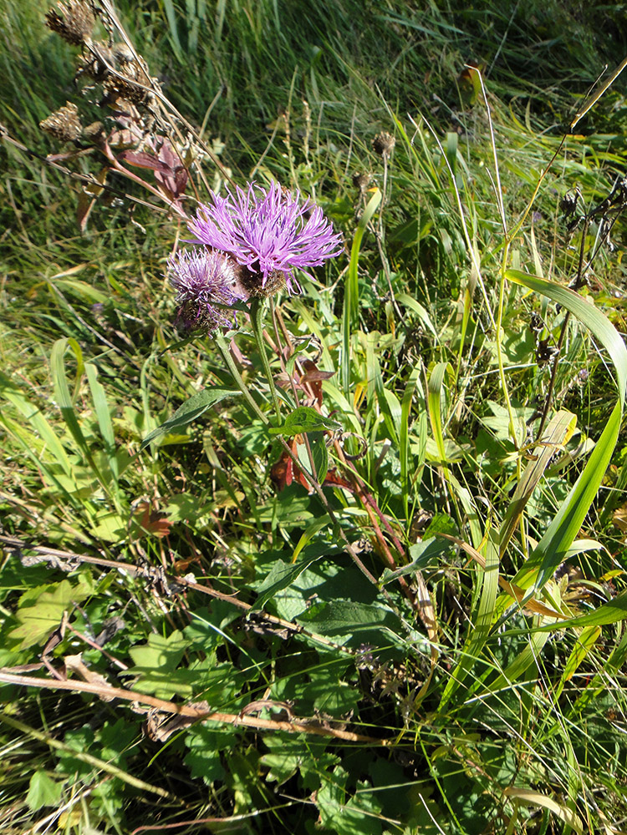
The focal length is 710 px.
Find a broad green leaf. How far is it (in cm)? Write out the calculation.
Position in the image: (191, 411)
Edge pixels: (140, 447), (237, 390)
Apparent size = √((237 - 140)² + (447 - 390)²) = 113 px
Actual size ≈ 3.8 cm
Depth = focal length × actual size / apparent size = 710 × 3.8 / 113 = 23.9 cm
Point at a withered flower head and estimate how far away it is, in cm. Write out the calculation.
Position in the image: (205, 288)
Edge pixels: (196, 247), (213, 330)
Apparent size = √((213 - 196)² + (330 - 247)²) = 85 px
Actual size ≈ 3.0 cm
Depth = focal length × actual size / apparent size = 710 × 3.0 / 85 = 25.1 cm
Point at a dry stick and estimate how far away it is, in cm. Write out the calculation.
Position in the image: (563, 336)
Edge pixels: (539, 438), (589, 216)
Apparent size = √((589 - 539)² + (438 - 216)²) = 228 px
Actual size ≈ 10.1 cm
Depth = focal length × actual size / apparent size = 710 × 10.1 / 228 = 31.5 cm
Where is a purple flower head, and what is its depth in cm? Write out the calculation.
Position in the image: (267, 233)
Edge pixels: (197, 215), (339, 250)
Apparent size = √((339 - 197)² + (250 - 215)²) = 146 px
Actual size ≈ 5.3 cm
Depth = focal length × actual size / apparent size = 710 × 5.3 / 146 = 25.8 cm
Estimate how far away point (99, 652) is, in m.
0.31
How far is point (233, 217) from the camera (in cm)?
26.0
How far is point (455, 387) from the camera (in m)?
0.36
